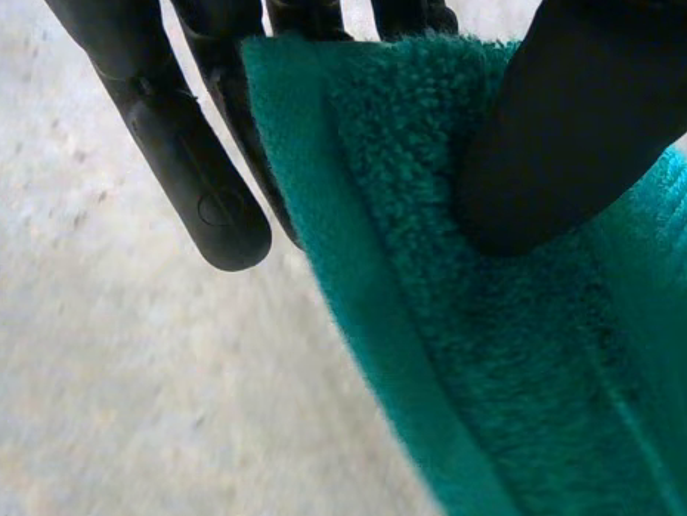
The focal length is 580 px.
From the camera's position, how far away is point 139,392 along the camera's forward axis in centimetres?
65.9

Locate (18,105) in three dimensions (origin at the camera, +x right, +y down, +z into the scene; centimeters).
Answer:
(-40.5, -19.0, 75.2)

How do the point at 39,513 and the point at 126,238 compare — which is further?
the point at 126,238

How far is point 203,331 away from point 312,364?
0.134 metres

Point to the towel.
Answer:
(578, 417)

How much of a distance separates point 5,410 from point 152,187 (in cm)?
29.7

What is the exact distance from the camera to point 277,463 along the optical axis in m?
0.656

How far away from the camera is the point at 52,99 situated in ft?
2.508

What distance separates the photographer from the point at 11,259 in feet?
2.246

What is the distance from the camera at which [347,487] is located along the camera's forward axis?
661 millimetres

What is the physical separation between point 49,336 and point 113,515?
0.673ft

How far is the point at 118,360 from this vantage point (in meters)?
0.667

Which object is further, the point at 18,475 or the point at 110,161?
the point at 110,161

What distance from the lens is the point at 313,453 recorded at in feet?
2.191

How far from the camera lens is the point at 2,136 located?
0.734 metres

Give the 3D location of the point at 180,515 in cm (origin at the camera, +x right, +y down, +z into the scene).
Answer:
(-17.0, 27.1, 62.2)

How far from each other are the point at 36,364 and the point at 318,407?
0.311 meters
